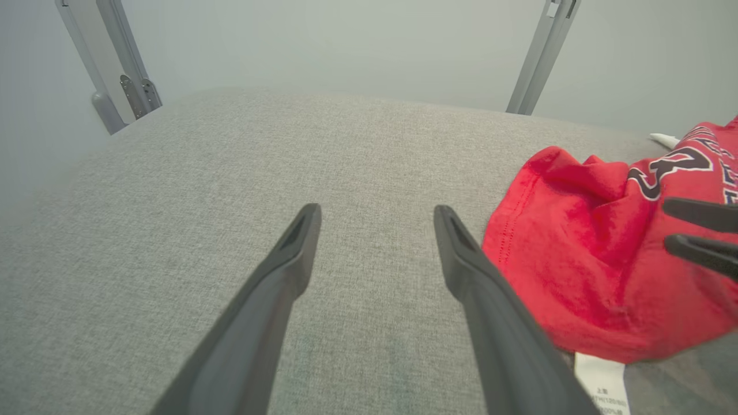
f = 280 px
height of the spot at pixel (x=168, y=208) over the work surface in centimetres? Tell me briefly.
Its height is 0.0 cm.
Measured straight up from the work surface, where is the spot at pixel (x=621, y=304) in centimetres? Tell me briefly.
Its height is 1.9 cm.
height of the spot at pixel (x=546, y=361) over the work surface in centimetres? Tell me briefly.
Its height is 10.3 cm.
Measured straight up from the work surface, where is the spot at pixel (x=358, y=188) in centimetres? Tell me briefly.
Its height is 0.0 cm.
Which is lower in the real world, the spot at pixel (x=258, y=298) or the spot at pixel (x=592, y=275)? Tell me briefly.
It's the spot at pixel (x=592, y=275).
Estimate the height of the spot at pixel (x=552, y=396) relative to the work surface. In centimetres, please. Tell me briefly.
Its height is 10.3 cm.
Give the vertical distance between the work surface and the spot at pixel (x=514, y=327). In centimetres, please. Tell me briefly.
Its height is 10.1 cm.
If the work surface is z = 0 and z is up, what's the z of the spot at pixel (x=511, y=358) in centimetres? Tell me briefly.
It's 10.1 cm up.
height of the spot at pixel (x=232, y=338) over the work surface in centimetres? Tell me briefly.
It's 10.0 cm up.
